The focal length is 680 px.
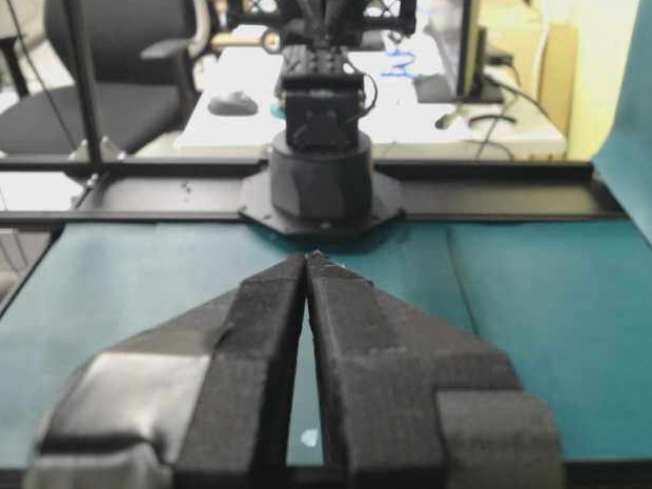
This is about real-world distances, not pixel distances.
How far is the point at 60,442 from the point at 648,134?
2.689ft

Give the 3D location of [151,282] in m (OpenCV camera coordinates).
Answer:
(-0.179, 0.039, 0.703)

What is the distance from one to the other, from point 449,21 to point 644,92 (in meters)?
0.407

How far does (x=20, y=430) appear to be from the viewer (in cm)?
52.1

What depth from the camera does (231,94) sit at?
1.260m

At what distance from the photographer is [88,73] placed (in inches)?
34.12

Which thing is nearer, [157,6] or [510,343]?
[510,343]

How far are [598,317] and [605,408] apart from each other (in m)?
0.131

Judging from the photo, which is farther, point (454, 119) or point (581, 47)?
point (581, 47)

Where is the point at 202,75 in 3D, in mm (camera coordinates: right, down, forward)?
(-377, -516, 2090)

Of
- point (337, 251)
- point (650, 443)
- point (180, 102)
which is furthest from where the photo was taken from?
point (180, 102)

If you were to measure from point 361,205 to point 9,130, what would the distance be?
4.409 ft

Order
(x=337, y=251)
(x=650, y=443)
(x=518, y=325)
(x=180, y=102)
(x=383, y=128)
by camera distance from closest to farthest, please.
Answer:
1. (x=650, y=443)
2. (x=518, y=325)
3. (x=337, y=251)
4. (x=383, y=128)
5. (x=180, y=102)

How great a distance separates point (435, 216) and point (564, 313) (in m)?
0.221

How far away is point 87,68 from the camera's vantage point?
86.4cm

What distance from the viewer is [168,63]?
1935 mm

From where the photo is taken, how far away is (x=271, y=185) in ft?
2.589

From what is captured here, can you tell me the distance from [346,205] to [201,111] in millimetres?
583

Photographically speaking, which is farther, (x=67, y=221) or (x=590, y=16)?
(x=590, y=16)

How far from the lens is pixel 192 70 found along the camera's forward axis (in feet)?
5.921

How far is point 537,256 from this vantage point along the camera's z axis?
0.757m

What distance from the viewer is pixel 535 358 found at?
0.605 meters

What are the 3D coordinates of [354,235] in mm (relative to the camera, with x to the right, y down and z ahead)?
(32, -11, 761)
